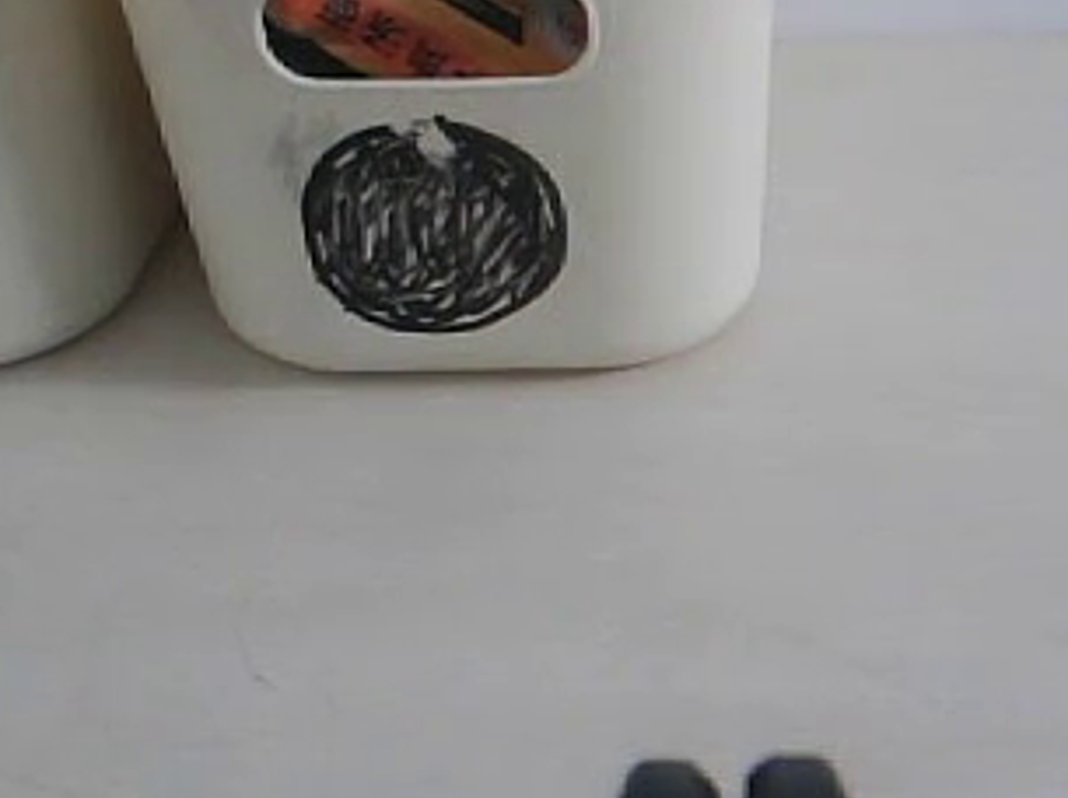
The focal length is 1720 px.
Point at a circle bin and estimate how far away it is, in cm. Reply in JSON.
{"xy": [460, 106], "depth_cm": 41.9}
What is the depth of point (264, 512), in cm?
43.0
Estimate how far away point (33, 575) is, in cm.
41.1
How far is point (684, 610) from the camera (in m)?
0.397
